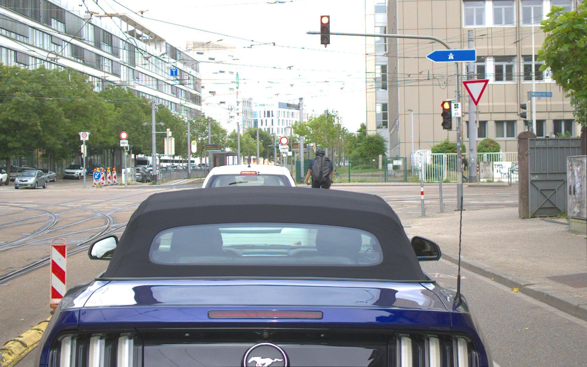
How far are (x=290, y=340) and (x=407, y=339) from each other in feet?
1.41

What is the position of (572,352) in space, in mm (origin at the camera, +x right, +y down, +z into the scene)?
(2320, 1415, 8646)

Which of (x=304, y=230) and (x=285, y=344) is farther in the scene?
(x=304, y=230)

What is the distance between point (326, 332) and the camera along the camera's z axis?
11.7 ft

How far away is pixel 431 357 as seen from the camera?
369 centimetres

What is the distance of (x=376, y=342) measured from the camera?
357 cm

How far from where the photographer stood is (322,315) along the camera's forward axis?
147 inches

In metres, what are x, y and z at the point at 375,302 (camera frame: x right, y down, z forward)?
(0.33, 0.48, 4.13)

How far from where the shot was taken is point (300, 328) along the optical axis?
356 centimetres

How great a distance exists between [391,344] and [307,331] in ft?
0.97

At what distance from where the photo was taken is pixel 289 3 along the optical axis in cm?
2738

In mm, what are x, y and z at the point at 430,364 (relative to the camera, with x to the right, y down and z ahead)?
(489, 646, 3691)

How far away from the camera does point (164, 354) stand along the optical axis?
373cm

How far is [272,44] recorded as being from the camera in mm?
33704

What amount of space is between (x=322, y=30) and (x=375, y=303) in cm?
2602

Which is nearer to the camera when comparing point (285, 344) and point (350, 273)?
point (285, 344)

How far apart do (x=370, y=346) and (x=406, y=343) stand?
151mm

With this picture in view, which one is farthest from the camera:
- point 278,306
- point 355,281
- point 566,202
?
point 566,202

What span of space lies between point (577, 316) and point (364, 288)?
7120 mm

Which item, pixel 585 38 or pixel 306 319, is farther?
pixel 585 38

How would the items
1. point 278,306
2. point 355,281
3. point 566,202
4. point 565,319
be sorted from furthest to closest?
point 566,202 → point 565,319 → point 355,281 → point 278,306

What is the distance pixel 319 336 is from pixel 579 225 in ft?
60.9

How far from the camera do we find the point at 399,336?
3632mm
